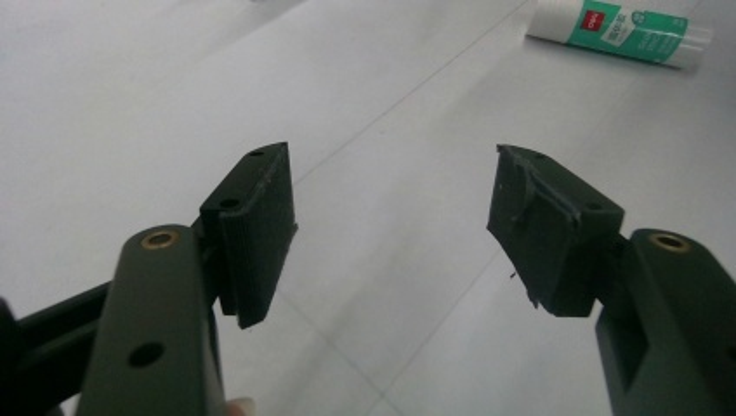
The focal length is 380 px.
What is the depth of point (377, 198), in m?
0.18
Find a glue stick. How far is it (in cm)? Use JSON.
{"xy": [644, 35], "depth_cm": 21.5}
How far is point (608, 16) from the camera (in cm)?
21.6
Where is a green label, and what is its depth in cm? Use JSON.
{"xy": [620, 30], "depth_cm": 21.7}
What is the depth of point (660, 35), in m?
0.21
